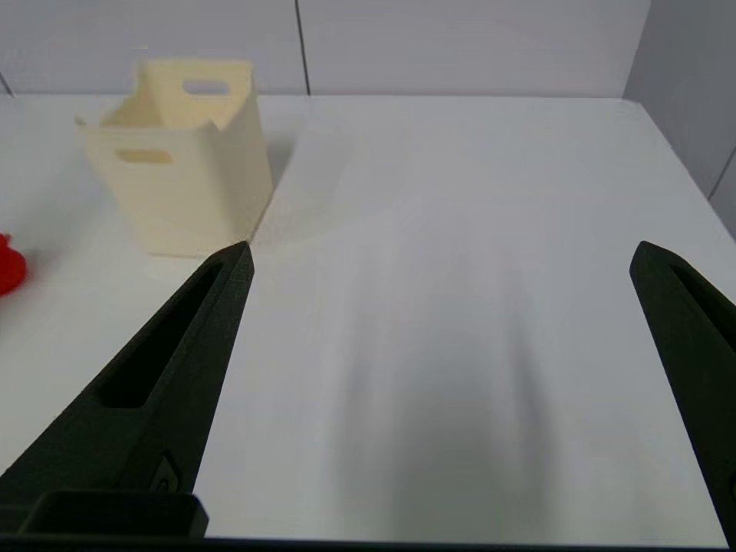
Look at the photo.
larger camera distance point (317,400) or point (100,252)	point (100,252)
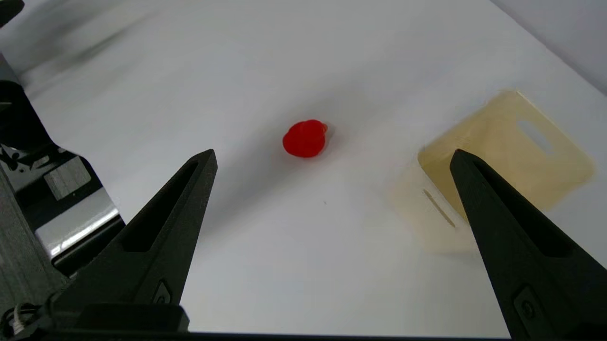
larger camera distance point (517,234) or point (567,113)	point (567,113)
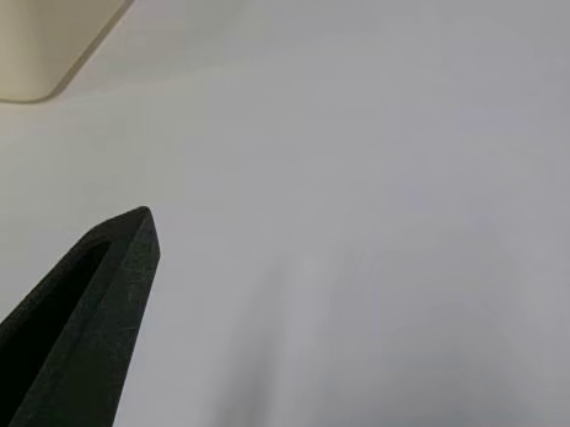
larger camera distance point (4,254) or point (144,151)	point (144,151)
